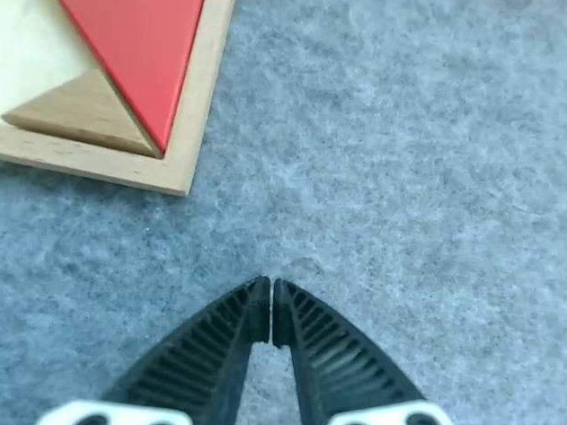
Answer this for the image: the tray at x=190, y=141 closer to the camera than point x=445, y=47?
Yes
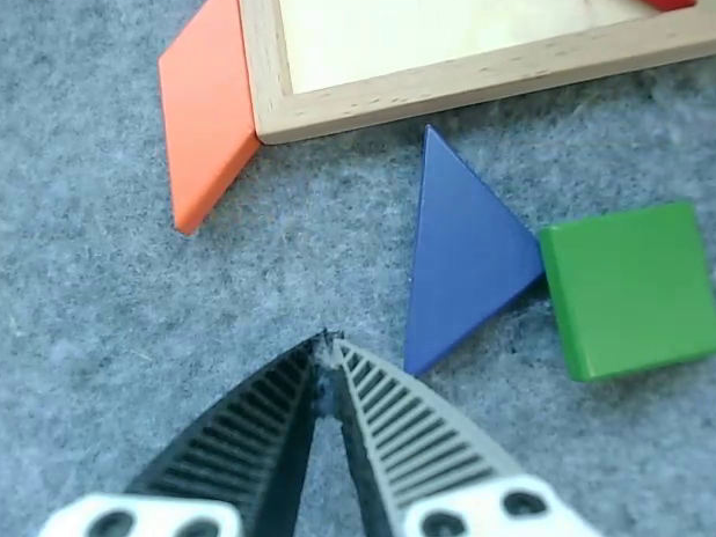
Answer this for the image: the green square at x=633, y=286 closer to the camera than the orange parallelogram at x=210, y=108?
Yes
